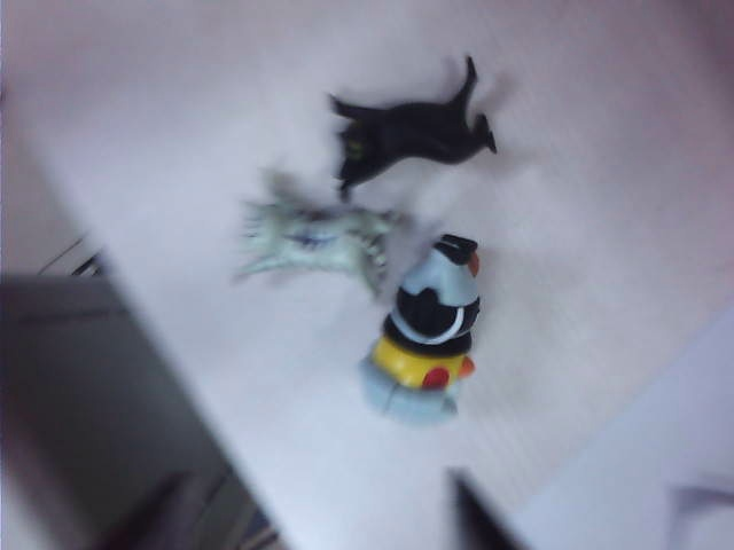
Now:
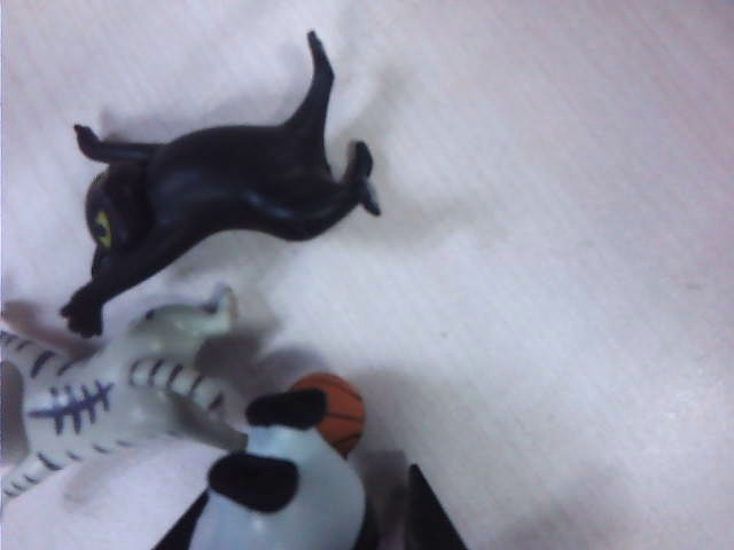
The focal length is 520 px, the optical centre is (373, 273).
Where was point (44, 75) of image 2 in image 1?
[311, 65]
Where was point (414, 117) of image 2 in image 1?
[514, 102]
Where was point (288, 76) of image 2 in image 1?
[446, 75]
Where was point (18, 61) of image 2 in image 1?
[297, 56]
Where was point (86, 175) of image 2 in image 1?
[330, 123]
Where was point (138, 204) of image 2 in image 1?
[372, 139]
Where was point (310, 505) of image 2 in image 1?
[458, 272]
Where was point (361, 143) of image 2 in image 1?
[482, 115]
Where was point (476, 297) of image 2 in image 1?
[537, 205]
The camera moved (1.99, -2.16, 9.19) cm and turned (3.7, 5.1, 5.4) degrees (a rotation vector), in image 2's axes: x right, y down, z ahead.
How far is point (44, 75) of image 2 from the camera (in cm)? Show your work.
Match in image 1: (311, 65)
Lens distortion: small
Without the rotation = (311, 65) rotated by (-3.7, -5.1, -5.4) degrees = (248, 109)
Disparity in x = 248 - 44 = 204 px
Pixels from centre = 248 - 373 = -125 px
Depth = (focal length * move right - pixels from centre * move ahead) / disparity = (520 * 1.99 - (-125) * 9.19) / 204 = (1034.8 - (-1148.75)) / 204 = 2183.55 / 204 = 10.7 cm
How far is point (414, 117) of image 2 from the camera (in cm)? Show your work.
Match in image 1: (514, 102)
Lens distortion: small
Without the rotation = (514, 102) rotated by (-3.7, -5.1, -5.4) degrees = (449, 131)
Disparity in x = 449 - 414 = 35 px
Pixels from centre = 449 - 373 = 76 px
Depth = (focal length * move right - pixels from centre * move ahead) / disparity = (520 * 1.99 - 76 * 9.19) / 35 = (1034.8 - 698.44) / 35 = 336.36 / 35 = 9.6 cm
